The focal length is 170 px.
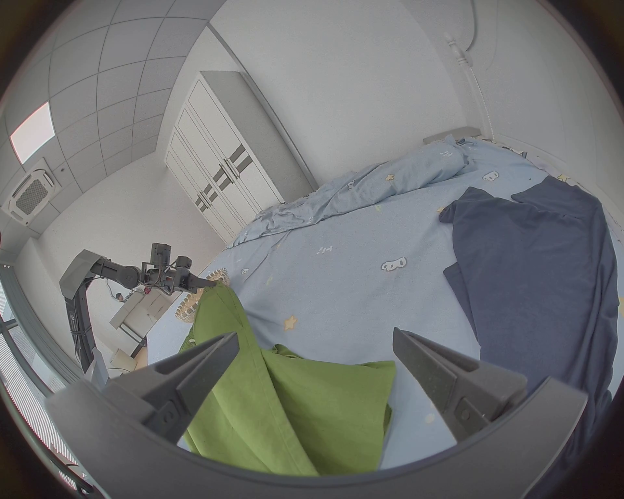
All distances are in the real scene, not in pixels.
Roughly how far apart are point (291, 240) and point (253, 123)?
4.396ft

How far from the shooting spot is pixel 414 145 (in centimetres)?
112.3

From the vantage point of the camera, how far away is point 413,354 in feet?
0.217

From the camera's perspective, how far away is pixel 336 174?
161.6 cm

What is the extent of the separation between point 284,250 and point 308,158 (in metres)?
1.363

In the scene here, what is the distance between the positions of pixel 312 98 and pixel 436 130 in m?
1.103

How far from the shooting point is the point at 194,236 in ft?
8.861

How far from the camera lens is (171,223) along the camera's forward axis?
2420 millimetres

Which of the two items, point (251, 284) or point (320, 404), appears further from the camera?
point (251, 284)

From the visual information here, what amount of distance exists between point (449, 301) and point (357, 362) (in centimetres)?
15.8

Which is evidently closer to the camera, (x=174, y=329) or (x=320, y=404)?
(x=320, y=404)

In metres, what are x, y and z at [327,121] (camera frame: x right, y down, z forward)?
(0.143, -1.173, 1.314)

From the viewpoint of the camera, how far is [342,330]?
0.850 feet

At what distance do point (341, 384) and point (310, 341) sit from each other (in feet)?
0.389

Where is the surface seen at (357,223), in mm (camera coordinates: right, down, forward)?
(146, -85, 523)

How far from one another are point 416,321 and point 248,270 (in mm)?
642

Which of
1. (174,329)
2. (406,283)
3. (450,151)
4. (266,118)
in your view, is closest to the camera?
(406,283)

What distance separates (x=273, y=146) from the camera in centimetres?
145.2

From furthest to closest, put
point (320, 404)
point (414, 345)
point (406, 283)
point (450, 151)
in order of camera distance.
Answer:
point (450, 151)
point (406, 283)
point (320, 404)
point (414, 345)

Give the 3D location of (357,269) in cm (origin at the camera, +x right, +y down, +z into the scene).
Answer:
(10.1, 4.2, 35.7)

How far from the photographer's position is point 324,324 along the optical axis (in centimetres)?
28.7

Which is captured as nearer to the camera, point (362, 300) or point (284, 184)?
point (362, 300)

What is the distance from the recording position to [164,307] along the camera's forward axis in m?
2.351
